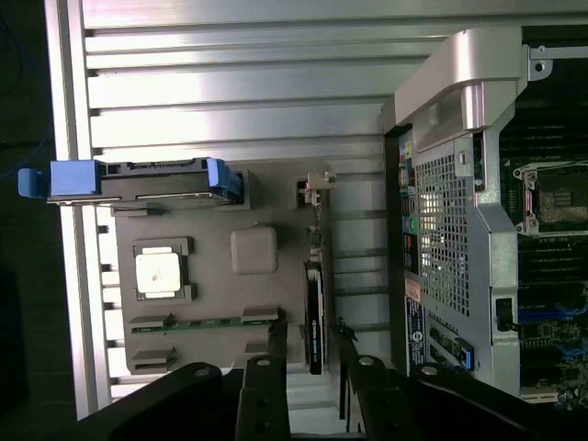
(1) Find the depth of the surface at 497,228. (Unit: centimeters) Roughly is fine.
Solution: roughly 21 cm
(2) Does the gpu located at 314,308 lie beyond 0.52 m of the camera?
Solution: no
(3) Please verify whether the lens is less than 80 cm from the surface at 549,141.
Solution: yes
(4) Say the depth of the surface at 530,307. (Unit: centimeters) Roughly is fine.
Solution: roughly 37 cm
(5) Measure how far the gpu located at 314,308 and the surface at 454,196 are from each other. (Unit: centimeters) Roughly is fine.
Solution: roughly 14 cm
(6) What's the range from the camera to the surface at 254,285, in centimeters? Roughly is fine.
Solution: roughly 37 cm
